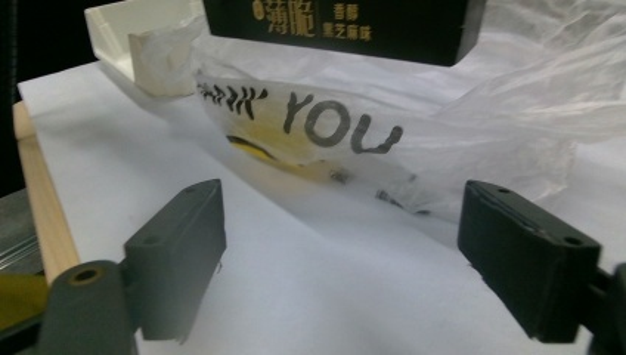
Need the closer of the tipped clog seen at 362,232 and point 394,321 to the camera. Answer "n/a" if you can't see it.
n/a
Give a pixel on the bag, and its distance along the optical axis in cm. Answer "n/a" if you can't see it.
347,136, 18.0 cm
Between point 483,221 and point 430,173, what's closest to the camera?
Point 483,221
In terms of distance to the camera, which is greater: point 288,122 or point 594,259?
Point 288,122
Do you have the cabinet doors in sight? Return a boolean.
False
